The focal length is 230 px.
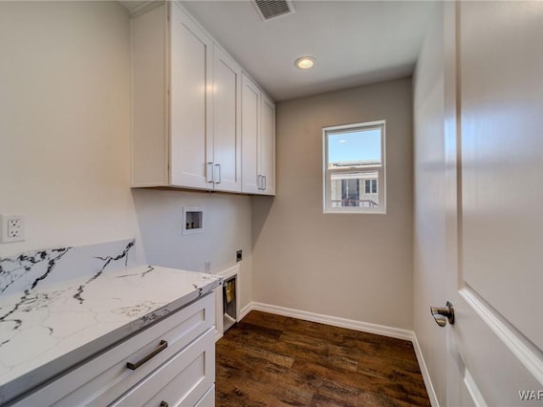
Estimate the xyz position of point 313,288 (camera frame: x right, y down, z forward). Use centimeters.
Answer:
(45, 91, 254)

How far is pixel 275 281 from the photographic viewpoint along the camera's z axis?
2.69m

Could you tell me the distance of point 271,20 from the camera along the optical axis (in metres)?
1.50

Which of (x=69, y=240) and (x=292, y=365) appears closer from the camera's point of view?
(x=69, y=240)

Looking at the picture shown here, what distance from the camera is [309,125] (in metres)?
2.55

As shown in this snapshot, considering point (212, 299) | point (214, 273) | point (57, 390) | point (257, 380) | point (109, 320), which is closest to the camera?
point (57, 390)

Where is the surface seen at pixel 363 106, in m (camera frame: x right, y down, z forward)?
(0.91, -0.96, 2.34)

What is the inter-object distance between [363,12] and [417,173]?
1.22 metres

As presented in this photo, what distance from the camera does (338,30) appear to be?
159cm

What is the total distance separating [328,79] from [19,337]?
2538 millimetres

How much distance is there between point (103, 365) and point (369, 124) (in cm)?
258

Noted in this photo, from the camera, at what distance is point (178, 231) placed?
176 centimetres

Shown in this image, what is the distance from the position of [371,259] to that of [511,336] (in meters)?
1.99

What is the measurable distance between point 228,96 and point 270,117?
798 millimetres

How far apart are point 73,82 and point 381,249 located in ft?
8.48

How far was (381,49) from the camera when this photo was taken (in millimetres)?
1793

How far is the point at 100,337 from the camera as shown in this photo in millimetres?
650

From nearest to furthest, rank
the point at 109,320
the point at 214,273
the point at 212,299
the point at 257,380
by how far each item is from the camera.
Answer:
1. the point at 109,320
2. the point at 212,299
3. the point at 257,380
4. the point at 214,273

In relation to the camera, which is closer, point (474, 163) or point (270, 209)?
point (474, 163)

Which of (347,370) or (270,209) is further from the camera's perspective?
(270,209)

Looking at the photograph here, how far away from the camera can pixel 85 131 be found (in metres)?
1.21

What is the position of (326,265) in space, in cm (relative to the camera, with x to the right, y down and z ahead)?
(58, 65, 248)

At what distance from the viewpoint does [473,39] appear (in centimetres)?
59
